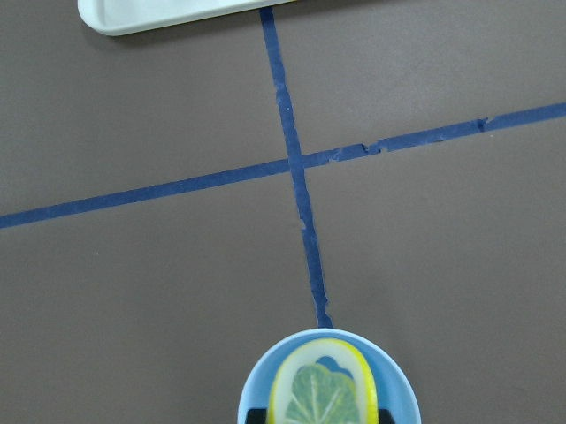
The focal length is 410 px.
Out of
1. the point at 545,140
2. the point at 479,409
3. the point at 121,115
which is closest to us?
the point at 479,409

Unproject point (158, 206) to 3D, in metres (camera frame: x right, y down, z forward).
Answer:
(-0.090, -0.003, 0.293)

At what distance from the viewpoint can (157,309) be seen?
278 mm

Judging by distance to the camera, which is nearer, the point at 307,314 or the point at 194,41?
the point at 307,314

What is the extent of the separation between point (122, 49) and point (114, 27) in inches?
0.66

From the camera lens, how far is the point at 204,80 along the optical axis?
1.017 ft

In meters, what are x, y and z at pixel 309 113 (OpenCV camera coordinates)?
(0.018, -0.070, 0.294)

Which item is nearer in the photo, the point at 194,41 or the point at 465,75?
the point at 465,75

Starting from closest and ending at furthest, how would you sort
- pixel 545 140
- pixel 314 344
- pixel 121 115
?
pixel 314 344
pixel 545 140
pixel 121 115

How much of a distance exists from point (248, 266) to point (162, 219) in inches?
2.81

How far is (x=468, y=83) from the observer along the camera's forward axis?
28.3cm

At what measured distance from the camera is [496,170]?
26.8 centimetres

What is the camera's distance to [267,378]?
18.6cm

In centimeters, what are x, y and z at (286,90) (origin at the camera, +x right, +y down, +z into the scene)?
(0.2, -8.8, 30.0)

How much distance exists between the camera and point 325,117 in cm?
29.2

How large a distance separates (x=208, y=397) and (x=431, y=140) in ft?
0.74

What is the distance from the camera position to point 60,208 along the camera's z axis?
0.995 feet

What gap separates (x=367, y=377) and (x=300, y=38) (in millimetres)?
244

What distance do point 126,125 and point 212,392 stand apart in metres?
0.20

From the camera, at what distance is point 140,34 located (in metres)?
0.33

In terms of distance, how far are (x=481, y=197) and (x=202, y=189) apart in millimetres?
188

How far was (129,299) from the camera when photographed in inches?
11.10

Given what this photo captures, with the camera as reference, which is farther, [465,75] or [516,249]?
[465,75]
